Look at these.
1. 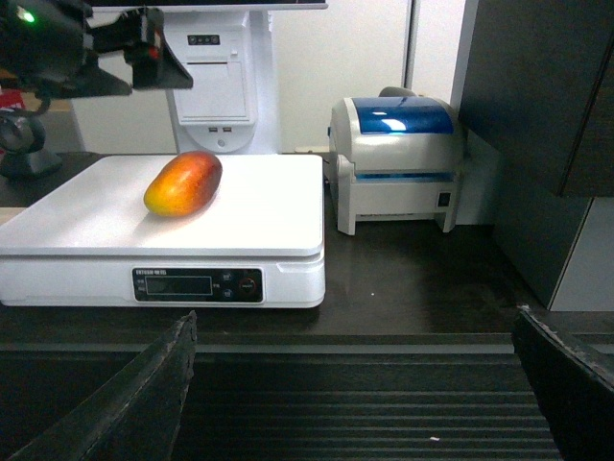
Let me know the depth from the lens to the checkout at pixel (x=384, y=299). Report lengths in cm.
The picture puts the checkout at pixel (x=384, y=299) at a depth of 45.2 centimeters.
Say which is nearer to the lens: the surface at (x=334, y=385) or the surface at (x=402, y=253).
The surface at (x=334, y=385) and the surface at (x=402, y=253) differ in depth, and the closer of them is the surface at (x=334, y=385).
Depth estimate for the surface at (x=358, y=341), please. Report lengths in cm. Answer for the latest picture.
The surface at (x=358, y=341) appears at a camera distance of 40.5 centimeters.
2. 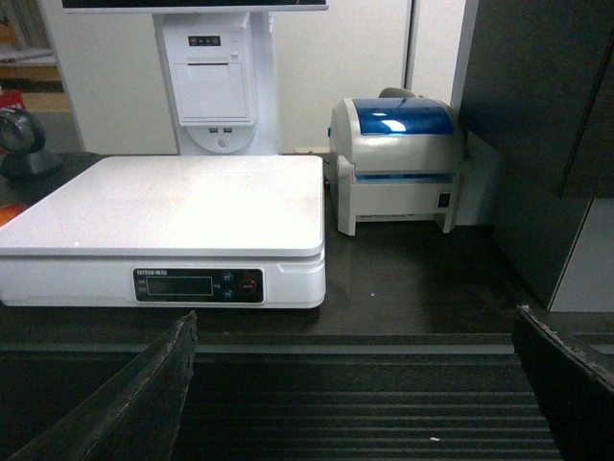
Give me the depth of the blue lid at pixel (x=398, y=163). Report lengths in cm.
From the viewpoint of this photo, the blue lid at pixel (x=398, y=163) is 51.3 centimeters away.
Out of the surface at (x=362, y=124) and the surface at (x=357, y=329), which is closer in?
Of the surface at (x=362, y=124) and the surface at (x=357, y=329), nearest the camera position is the surface at (x=357, y=329).
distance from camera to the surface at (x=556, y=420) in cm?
The distance from the camera to the surface at (x=556, y=420) is 8.4 centimeters.
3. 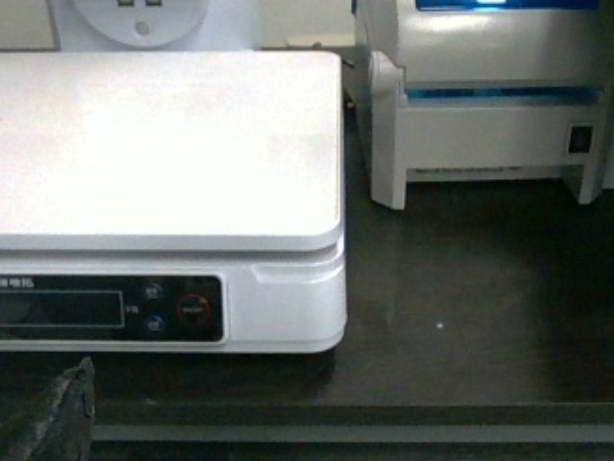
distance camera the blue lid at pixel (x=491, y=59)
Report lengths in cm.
Measured from the camera, the blue lid at pixel (x=491, y=59) is 50.4 centimeters away.
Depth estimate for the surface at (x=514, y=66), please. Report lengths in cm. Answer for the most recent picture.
The depth at the surface at (x=514, y=66) is 50.8 centimeters.
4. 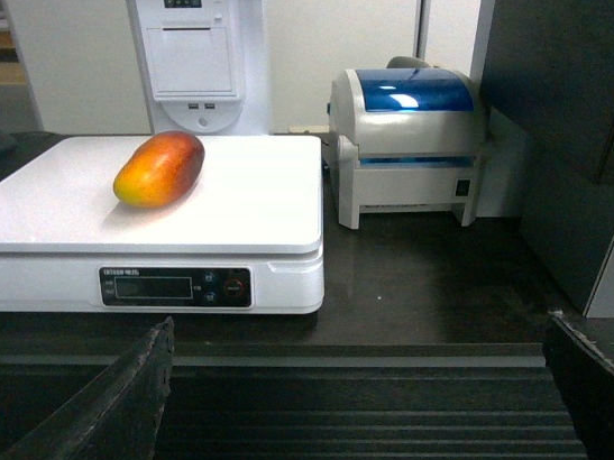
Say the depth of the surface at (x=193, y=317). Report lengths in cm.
The surface at (x=193, y=317) has a depth from the camera of 42.6 centimeters.
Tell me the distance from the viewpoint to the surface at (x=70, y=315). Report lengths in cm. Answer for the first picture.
Seen from the camera, the surface at (x=70, y=315) lies at a depth of 41.4 centimeters.
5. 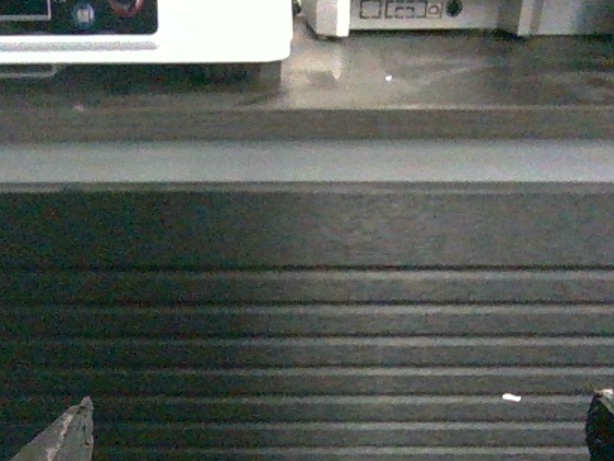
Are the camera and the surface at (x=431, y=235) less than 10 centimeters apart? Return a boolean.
false
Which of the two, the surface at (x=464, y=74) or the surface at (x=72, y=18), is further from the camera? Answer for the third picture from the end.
Checking the surface at (x=464, y=74) against the surface at (x=72, y=18), the farther from the camera turns out to be the surface at (x=72, y=18).
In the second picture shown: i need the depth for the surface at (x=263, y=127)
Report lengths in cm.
The camera sees the surface at (x=263, y=127) at a depth of 66.2 centimeters.
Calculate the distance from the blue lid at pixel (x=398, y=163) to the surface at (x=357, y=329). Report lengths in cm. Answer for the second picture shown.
Going straight from the blue lid at pixel (x=398, y=163) to the surface at (x=357, y=329) covers 23.0 centimeters.
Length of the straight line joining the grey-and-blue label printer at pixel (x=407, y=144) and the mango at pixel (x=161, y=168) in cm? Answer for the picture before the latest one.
The distance separating the grey-and-blue label printer at pixel (x=407, y=144) and the mango at pixel (x=161, y=168) is roughly 26.7 centimeters.
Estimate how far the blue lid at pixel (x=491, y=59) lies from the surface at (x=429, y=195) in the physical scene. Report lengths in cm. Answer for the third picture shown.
Measured in 3D, the distance from the surface at (x=429, y=195) to the blue lid at pixel (x=491, y=59) is 12.7 centimeters.
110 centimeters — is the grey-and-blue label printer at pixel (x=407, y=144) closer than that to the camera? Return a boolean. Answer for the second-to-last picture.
true
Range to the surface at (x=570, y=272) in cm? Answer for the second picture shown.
The depth of the surface at (x=570, y=272) is 39.9 centimeters.
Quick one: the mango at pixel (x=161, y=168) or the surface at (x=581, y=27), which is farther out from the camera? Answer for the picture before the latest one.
Comparing how far the surface at (x=581, y=27) and the mango at pixel (x=161, y=168) are from the camera, the farther is the mango at pixel (x=161, y=168).
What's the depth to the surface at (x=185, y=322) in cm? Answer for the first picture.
The surface at (x=185, y=322) is at a depth of 9.6 centimeters.
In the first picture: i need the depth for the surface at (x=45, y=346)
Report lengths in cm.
Seen from the camera, the surface at (x=45, y=346) lies at a depth of 39.8 centimeters.
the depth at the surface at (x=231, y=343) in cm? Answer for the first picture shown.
The distance between the lens and the surface at (x=231, y=343) is 40.0 centimeters.
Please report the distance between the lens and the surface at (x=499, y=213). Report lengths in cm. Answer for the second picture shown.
Relative to the camera, the surface at (x=499, y=213) sits at a depth of 54.1 centimeters.
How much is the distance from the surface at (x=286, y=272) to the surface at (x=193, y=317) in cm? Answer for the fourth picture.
The distance from the surface at (x=286, y=272) to the surface at (x=193, y=317) is 10.6 centimeters.
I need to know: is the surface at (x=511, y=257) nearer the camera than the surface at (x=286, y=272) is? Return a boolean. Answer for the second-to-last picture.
false
